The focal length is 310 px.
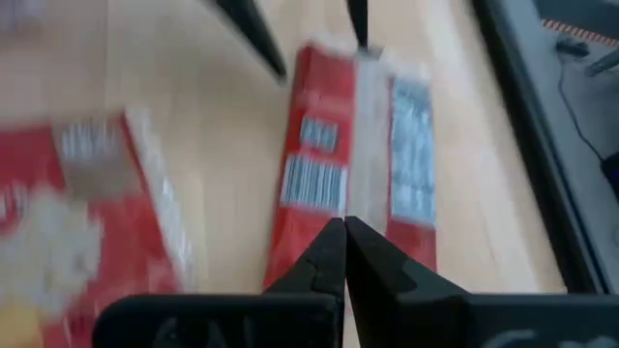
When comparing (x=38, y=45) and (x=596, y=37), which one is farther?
(x=596, y=37)

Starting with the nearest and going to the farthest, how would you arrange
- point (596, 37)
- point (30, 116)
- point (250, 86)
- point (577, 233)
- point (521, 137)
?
point (30, 116) → point (250, 86) → point (577, 233) → point (521, 137) → point (596, 37)

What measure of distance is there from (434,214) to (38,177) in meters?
0.21

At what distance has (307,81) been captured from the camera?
198mm

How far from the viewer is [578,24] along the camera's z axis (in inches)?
85.02

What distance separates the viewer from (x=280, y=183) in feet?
0.58

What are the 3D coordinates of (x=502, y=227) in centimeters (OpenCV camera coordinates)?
(14.1, 3.8, 22.9)

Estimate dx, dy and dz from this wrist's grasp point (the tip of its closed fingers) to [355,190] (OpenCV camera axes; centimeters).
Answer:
(1.7, -0.9, 8.1)

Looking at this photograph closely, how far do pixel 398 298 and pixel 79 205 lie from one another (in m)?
0.14

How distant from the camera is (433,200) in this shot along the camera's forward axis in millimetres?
209

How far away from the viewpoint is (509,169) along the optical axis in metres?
0.25

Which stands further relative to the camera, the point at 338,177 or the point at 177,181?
the point at 338,177

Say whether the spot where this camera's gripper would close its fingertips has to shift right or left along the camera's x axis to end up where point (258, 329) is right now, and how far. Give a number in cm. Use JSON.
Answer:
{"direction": "left", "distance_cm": 1.6}

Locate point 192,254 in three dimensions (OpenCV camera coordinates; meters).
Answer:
(-0.057, 0.039, 0.153)

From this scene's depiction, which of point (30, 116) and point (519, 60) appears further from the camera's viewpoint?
point (519, 60)

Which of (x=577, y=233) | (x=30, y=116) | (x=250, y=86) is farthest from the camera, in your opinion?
(x=577, y=233)

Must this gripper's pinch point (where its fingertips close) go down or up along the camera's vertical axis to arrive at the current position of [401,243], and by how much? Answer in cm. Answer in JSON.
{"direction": "down", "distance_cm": 2.2}

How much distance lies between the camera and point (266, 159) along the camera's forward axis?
0.594 ft

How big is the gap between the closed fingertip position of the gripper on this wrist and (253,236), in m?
0.07

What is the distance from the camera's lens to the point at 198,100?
177 millimetres

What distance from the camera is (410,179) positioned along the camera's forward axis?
20.8cm

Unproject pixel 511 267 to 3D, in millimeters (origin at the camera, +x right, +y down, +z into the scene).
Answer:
(142, 65, 220)

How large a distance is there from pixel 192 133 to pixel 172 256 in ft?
0.21

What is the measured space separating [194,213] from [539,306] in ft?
0.49

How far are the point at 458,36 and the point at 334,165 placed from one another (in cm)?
19.3

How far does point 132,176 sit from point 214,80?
0.07 meters

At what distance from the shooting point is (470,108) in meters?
0.26
